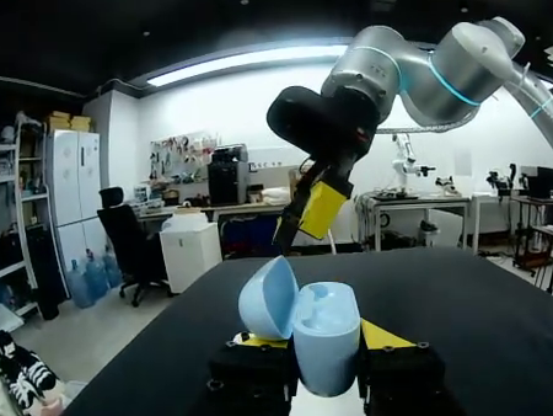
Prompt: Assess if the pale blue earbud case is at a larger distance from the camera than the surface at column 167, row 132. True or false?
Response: false

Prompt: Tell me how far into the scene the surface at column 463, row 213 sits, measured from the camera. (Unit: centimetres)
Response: 205 centimetres

